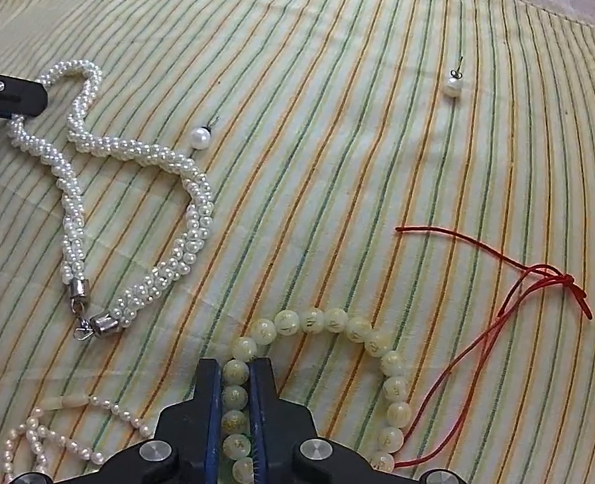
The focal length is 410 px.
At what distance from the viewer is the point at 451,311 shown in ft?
0.393

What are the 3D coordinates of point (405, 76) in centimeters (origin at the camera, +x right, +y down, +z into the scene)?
(5.0, -7.3, 16.8)

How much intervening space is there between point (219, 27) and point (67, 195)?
11.6 centimetres

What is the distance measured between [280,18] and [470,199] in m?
0.133

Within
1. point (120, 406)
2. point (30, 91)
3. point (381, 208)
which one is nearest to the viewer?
point (120, 406)

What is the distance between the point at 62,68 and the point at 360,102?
16.0 cm

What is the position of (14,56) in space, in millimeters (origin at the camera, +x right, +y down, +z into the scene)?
(-179, -128, 201)

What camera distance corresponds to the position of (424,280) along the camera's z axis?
0.125m

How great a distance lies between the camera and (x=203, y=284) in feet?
0.416

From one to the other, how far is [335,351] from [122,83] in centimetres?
15.5

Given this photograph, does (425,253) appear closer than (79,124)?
Yes

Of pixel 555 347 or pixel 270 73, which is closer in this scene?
pixel 555 347

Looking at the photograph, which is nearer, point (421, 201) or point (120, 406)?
point (120, 406)

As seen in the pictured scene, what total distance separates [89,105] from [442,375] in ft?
0.609

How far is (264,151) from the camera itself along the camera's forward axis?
0.149 meters

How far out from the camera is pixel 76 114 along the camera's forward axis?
166 millimetres

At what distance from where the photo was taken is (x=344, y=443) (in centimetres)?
10.5

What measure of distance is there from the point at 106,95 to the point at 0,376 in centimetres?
13.5

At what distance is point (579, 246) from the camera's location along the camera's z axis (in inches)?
5.05

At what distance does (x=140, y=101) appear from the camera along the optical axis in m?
0.166

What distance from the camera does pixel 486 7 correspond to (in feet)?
0.657

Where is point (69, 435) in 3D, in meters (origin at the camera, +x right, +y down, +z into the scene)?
(-0.071, 0.062, 0.104)

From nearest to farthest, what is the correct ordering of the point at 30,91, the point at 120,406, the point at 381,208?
the point at 120,406 → the point at 381,208 → the point at 30,91
